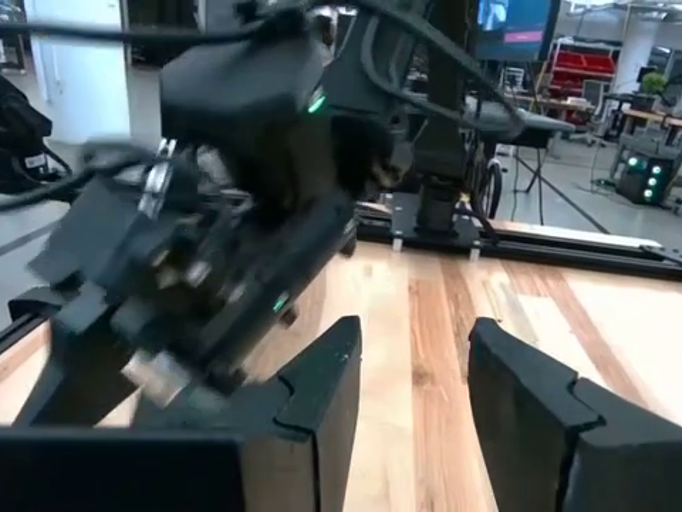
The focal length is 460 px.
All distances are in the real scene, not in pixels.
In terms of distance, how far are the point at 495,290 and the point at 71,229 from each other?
467 millimetres

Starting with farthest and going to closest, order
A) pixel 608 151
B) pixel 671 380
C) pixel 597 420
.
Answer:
pixel 608 151 → pixel 671 380 → pixel 597 420

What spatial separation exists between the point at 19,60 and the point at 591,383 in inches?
220.86

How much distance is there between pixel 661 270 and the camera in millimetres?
623

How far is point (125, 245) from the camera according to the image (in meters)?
0.169

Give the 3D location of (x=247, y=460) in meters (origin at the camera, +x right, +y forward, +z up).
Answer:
(-0.007, 0.037, -0.016)

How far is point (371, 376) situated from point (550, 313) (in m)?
0.246

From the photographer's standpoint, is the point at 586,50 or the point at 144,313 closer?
the point at 144,313

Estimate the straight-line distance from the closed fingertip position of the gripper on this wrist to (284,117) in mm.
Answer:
108

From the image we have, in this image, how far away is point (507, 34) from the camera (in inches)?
36.12

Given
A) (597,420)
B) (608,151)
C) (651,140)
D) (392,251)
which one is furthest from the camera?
(608,151)

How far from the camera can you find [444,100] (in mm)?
509

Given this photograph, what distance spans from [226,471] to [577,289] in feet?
2.034

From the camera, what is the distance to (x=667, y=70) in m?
4.329

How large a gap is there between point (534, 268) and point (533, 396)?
0.604 m

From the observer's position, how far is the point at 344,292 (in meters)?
0.510

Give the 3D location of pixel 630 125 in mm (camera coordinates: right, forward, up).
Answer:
(3017, 4637, 1357)

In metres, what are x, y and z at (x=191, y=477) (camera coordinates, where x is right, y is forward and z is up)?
(-0.011, 0.036, -0.017)

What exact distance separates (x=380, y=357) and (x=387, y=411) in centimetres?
6.6

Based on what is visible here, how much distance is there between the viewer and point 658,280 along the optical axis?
621 mm

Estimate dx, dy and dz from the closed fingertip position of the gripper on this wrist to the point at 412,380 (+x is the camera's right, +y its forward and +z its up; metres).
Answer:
(0.043, 0.273, -0.084)

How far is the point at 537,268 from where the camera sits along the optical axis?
2.044ft

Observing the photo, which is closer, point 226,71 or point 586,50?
point 226,71

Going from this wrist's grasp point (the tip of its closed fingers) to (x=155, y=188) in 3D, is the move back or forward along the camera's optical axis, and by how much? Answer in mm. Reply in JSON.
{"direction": "forward", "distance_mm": 66}

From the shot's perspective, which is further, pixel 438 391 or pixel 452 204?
pixel 452 204

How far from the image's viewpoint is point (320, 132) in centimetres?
20.1

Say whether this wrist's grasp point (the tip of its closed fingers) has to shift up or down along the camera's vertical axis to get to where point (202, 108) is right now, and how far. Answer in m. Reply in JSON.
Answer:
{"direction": "up", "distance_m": 0.074}
